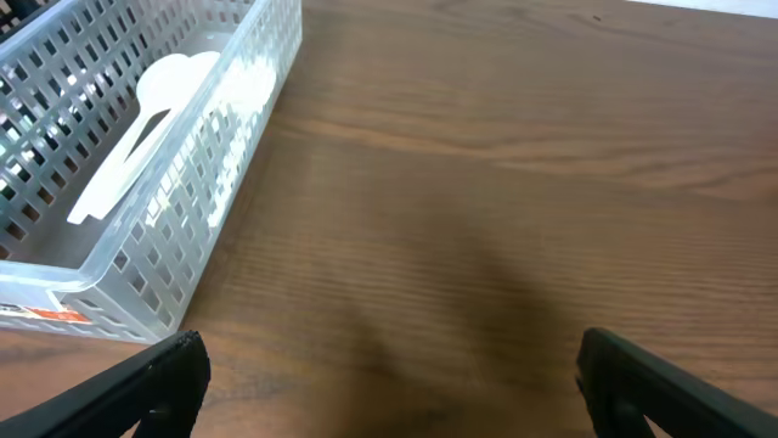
Prompt: How far in the gripper's pointing direction does the white slotted container at 114,268 lie beyond the fingertips? Reply in plain English.
Response: 4.5 centimetres in the pointing direction.

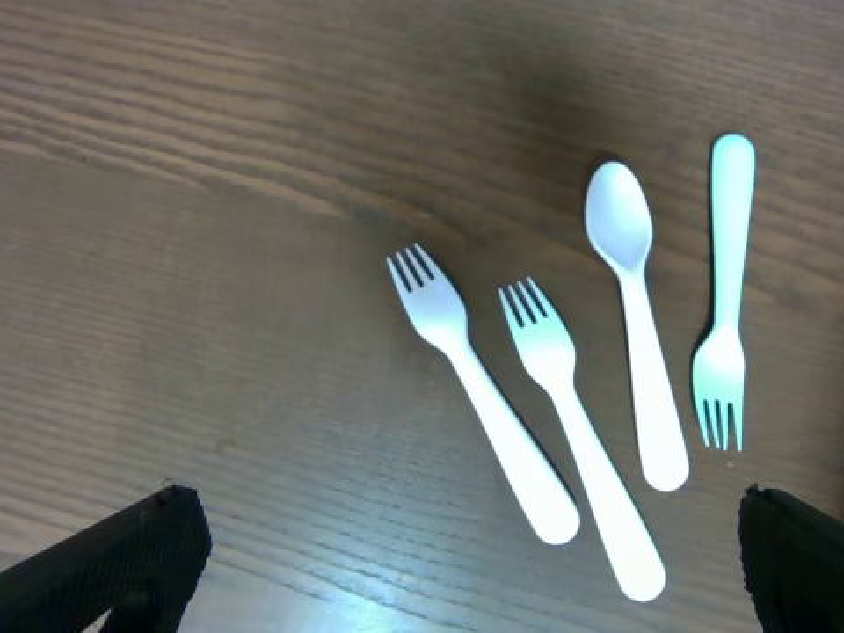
Prompt: How far in the gripper's pointing direction does the white fork at 718,359 lie beyond the fingertips? Reply in plain English.
Response: 17.1 centimetres in the pointing direction.

